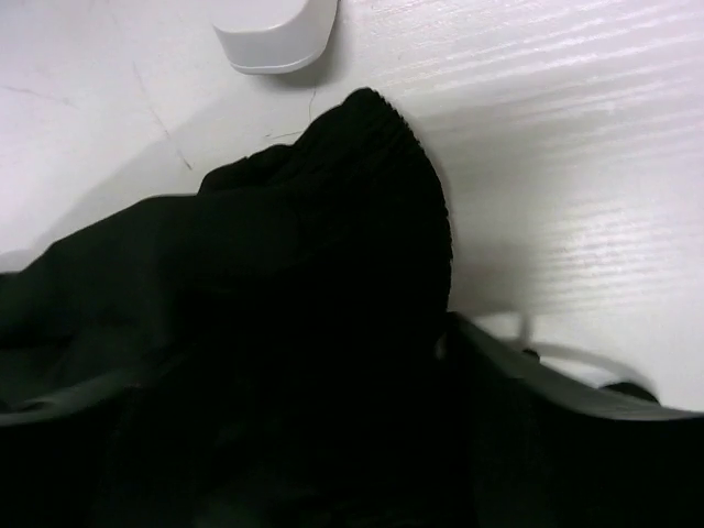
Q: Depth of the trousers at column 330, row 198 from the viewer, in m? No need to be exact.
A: 0.13 metres
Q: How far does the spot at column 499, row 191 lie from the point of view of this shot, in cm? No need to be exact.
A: 14 centimetres
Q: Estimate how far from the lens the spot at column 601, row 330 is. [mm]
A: 153 millimetres
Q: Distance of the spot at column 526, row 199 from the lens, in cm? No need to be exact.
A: 14 centimetres
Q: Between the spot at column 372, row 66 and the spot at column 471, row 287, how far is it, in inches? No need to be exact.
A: 3 inches
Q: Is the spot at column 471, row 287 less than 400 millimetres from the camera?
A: Yes
